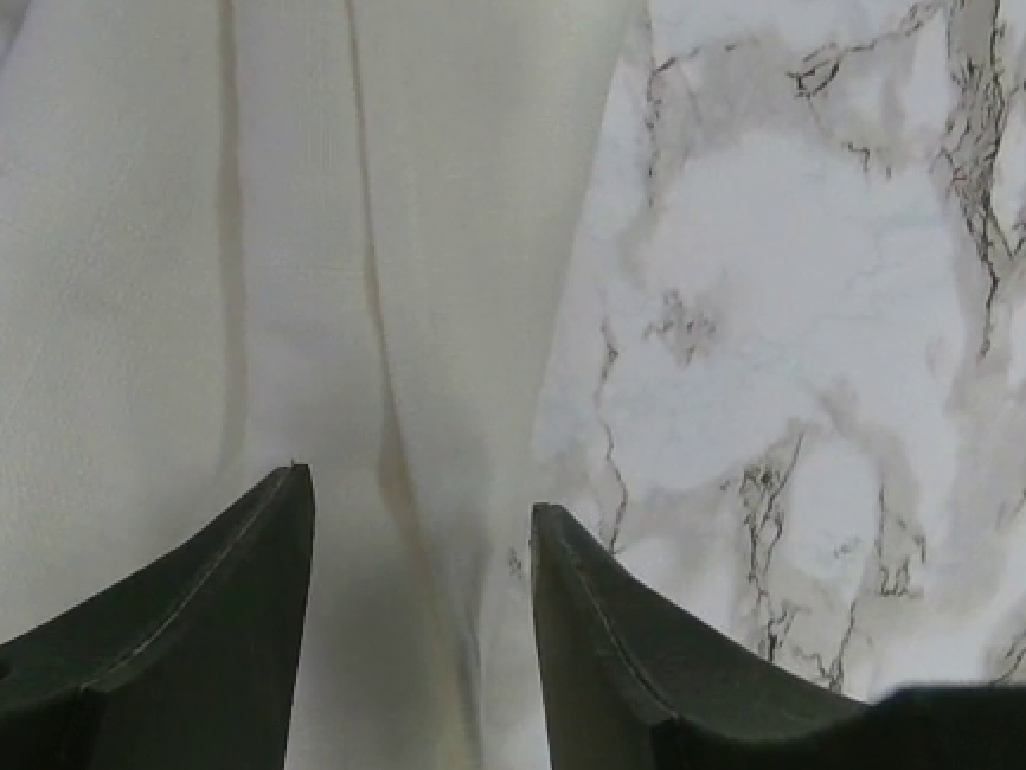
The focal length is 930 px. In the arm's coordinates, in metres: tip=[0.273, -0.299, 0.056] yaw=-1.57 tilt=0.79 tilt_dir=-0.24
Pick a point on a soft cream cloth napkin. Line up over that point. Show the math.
Soft cream cloth napkin: at (252, 226)
Going straight down, the gripper lands at: (395, 505)
Error right in the picture ≈ -0.024 m
Error up in the picture ≈ 0.048 m
Picture right, in the arm's axes = (cos(yaw), sin(yaw)) = (cos(-1.57), sin(-1.57)) = (0.001, -1.000)
Picture up, in the arm's axes = (-sin(yaw), cos(yaw)) = (1.000, 0.001)
Move = error right × picture right + error up × picture up = -0.024 × (0.001, -1.000) + 0.048 × (1.000, 0.001) = (0.048, 0.024) m
New position = tip + move = (0.273, -0.299) + (0.048, 0.024) = (0.321, -0.275) m
Length of the move = √(0.048² + 0.024²) = 0.054 m
Lined up before moving (within 0.02 m)? 0.054 ≥ 0.02, so no
